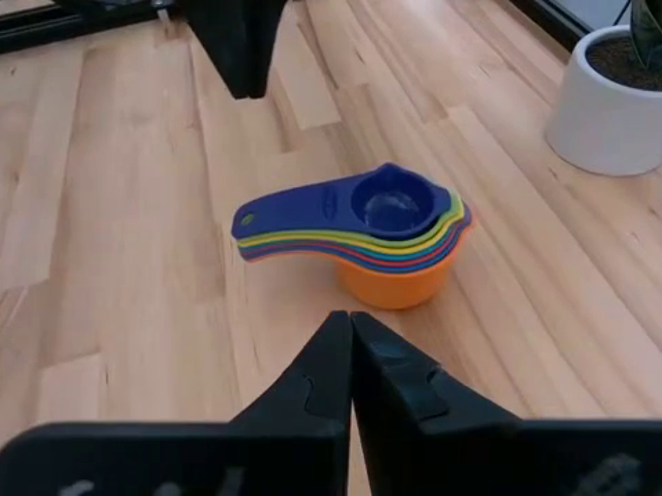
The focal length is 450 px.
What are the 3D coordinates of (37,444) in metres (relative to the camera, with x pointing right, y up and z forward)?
(-0.023, -0.015, 0.034)

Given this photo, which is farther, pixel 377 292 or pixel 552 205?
pixel 552 205

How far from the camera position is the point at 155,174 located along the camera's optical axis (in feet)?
1.332

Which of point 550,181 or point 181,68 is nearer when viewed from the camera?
point 550,181

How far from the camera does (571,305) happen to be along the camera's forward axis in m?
0.303

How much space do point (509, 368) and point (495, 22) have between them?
16.65 inches

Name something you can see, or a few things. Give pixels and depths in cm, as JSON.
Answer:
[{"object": "pot", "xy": [635, 95], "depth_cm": 31.5}]

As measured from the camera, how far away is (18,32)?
573mm

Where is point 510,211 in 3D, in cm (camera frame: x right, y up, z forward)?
(14.0, 2.8, 35.4)

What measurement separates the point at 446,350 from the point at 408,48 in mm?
360

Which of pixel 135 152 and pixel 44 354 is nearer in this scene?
pixel 44 354

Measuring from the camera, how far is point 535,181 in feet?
1.220

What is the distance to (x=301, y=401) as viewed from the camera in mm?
62

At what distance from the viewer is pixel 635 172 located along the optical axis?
0.365 m

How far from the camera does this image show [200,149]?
0.424 m

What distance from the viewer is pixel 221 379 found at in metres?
0.283

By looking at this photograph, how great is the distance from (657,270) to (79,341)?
0.403m
